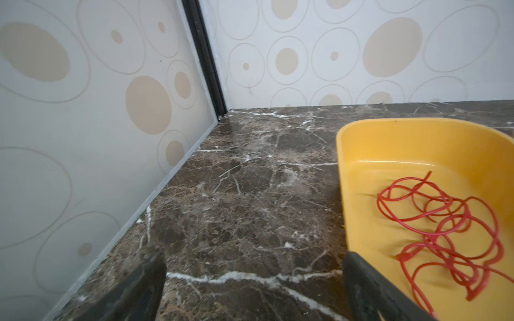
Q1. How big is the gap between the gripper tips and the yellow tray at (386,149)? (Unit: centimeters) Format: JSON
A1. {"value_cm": 25.8}

